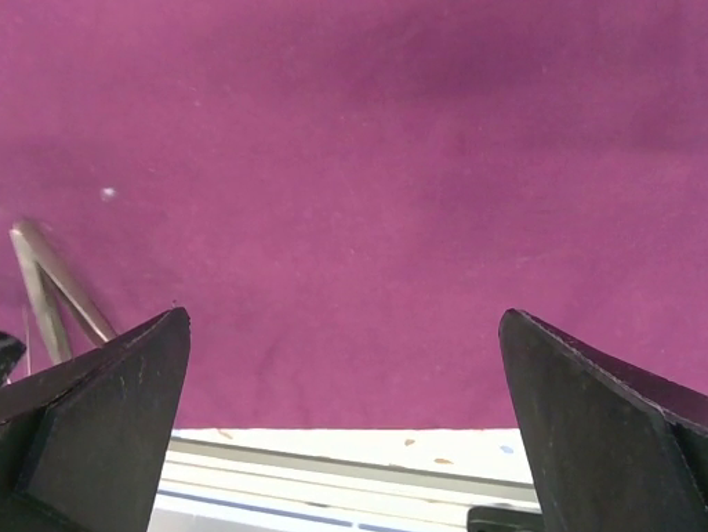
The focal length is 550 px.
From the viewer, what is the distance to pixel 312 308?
0.884ft

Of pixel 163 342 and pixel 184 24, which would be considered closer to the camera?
pixel 163 342

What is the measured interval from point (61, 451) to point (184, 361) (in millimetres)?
60

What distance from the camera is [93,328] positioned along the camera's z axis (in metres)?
0.317

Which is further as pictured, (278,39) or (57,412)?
(278,39)

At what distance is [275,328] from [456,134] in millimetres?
144

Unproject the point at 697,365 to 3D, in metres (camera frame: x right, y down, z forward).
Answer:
(0.149, 0.043, 0.235)

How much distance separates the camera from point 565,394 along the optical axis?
0.106m

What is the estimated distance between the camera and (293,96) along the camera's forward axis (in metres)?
0.198

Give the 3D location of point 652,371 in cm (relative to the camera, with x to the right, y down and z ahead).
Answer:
(13.3, 4.7, 24.3)

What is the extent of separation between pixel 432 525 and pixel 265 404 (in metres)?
0.155

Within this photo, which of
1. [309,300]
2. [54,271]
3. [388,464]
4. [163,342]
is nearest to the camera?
[163,342]

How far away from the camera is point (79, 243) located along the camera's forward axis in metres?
0.278

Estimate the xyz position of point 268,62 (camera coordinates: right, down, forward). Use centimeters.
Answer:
(-3.1, -7.3, 19.2)

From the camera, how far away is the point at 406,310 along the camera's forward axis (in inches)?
10.01

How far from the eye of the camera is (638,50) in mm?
162

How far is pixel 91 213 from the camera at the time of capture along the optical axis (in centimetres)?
26.1

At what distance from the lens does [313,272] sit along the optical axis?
0.832 feet

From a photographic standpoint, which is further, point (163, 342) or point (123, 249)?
point (123, 249)

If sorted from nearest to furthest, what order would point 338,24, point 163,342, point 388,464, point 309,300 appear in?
point 163,342 < point 338,24 < point 309,300 < point 388,464

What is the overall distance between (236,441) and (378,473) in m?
0.100

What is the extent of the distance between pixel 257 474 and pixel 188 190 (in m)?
0.245
